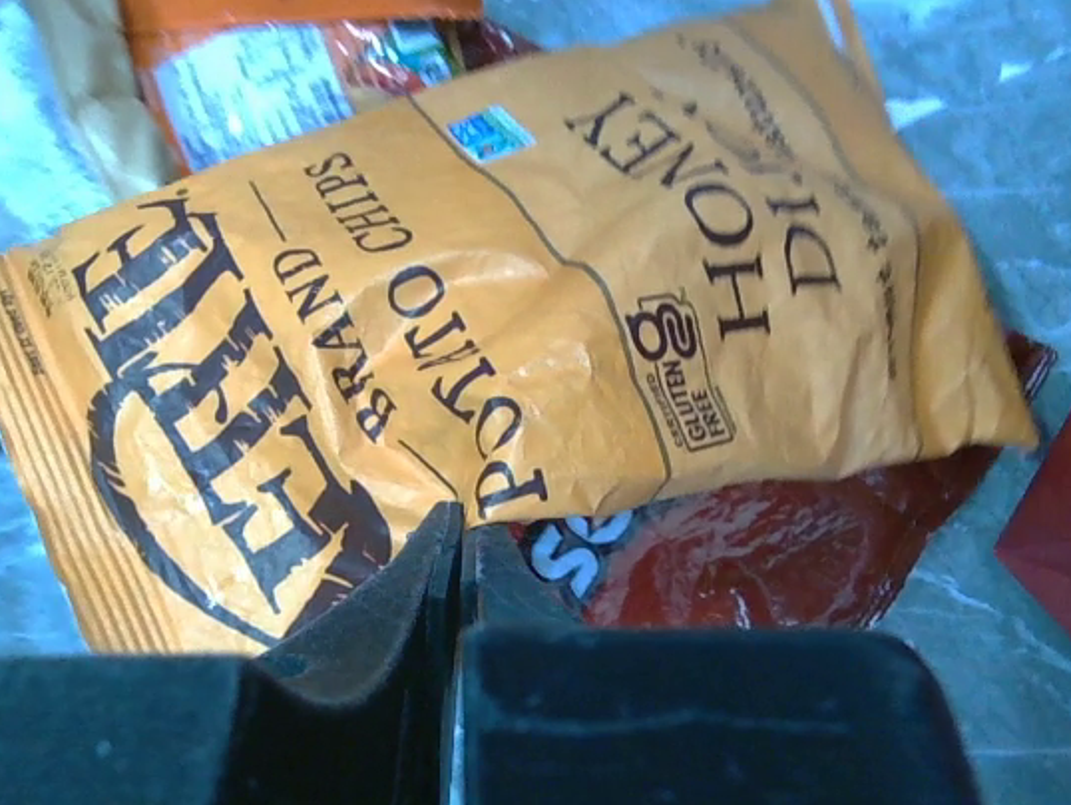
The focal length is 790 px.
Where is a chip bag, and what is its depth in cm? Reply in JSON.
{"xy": [596, 281], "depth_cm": 16.7}
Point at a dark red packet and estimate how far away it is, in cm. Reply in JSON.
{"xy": [751, 554], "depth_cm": 25.2}
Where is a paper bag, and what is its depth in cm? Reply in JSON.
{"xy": [1062, 538], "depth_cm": 22.3}
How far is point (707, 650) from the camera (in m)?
0.034
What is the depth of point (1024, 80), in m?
0.259
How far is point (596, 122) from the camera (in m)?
0.208
